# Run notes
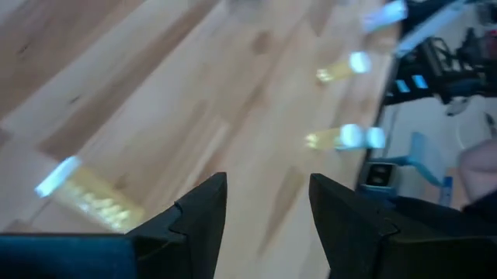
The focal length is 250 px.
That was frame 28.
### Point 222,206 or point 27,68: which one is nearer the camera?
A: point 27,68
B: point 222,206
B

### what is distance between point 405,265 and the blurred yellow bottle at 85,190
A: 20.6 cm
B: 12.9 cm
A

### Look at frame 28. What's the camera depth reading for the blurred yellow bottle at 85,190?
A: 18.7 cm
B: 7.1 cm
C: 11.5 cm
A

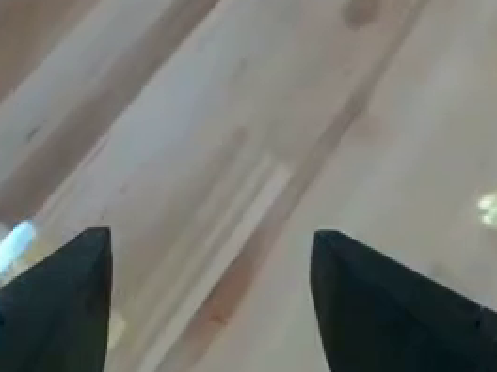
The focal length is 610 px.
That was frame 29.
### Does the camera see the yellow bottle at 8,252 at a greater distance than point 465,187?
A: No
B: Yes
A

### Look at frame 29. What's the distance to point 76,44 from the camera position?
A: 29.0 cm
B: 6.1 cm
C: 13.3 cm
A

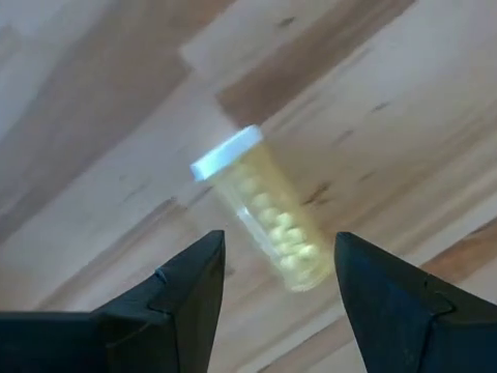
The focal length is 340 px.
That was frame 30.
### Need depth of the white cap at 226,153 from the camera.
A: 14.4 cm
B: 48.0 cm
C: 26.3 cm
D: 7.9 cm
A

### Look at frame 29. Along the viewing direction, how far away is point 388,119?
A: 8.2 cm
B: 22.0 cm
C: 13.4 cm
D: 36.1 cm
D

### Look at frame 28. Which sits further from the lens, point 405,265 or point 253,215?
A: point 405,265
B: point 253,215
B

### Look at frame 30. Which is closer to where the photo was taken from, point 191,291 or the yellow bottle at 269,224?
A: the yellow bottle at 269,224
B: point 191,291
B

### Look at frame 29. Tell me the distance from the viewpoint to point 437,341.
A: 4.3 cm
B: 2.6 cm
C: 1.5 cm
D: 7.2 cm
D

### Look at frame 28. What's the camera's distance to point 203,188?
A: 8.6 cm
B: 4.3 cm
A

